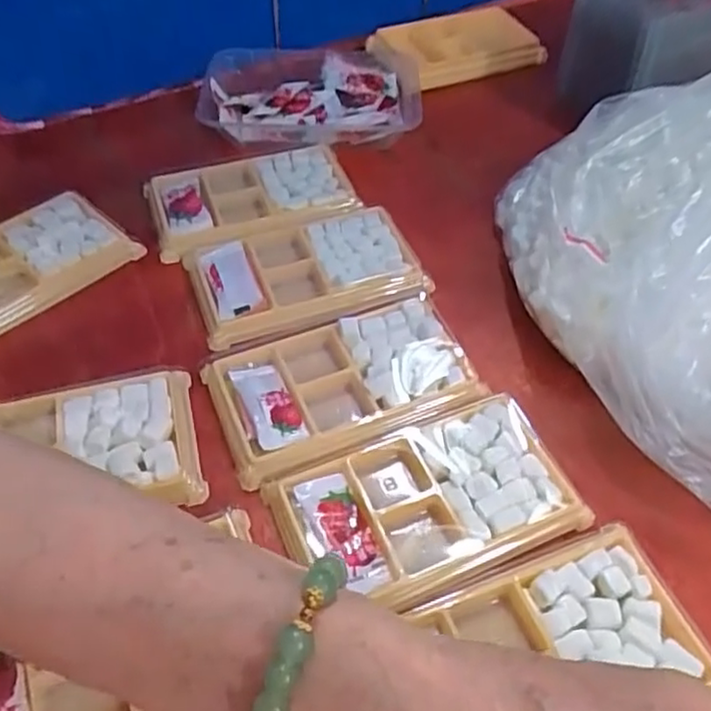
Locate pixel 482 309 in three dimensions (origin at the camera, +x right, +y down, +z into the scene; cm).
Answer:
(7.7, -2.8, 40.9)

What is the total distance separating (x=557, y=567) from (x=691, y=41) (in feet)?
1.27

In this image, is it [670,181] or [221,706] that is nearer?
[221,706]

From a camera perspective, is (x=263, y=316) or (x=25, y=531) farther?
(x=263, y=316)

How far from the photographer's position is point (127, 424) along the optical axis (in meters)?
0.33

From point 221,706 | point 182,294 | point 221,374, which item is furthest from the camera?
point 182,294

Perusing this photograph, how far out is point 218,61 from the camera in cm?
60.2

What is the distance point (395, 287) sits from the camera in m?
0.40

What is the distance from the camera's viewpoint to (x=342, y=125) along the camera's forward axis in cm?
50.1

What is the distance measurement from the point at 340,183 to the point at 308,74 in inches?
5.95

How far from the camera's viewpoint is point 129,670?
0.20m

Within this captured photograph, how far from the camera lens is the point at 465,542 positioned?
1.010ft

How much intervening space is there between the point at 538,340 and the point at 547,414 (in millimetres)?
49

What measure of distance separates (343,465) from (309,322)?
96mm

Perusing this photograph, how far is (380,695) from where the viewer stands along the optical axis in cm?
17.4

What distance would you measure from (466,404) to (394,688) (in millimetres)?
190

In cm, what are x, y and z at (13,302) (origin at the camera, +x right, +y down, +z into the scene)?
(-20.0, -3.1, 39.3)

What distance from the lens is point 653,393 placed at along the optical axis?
31.6 centimetres

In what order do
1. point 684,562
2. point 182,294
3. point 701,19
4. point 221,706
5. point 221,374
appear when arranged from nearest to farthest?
point 221,706 < point 684,562 < point 221,374 < point 182,294 < point 701,19

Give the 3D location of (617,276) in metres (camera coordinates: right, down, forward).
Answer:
(0.135, -0.041, 0.347)

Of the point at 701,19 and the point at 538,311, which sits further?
the point at 701,19

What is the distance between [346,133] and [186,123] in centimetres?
11.8

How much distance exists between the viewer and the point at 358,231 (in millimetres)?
432
